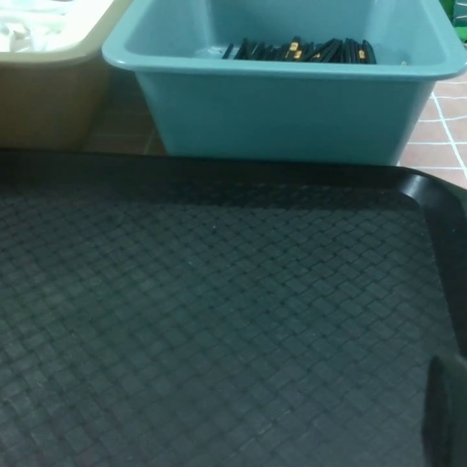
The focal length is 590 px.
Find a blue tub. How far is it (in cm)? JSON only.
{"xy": [280, 114], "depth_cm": 39.4}
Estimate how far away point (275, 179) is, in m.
0.418
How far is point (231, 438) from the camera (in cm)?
26.1
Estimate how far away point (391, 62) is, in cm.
54.3
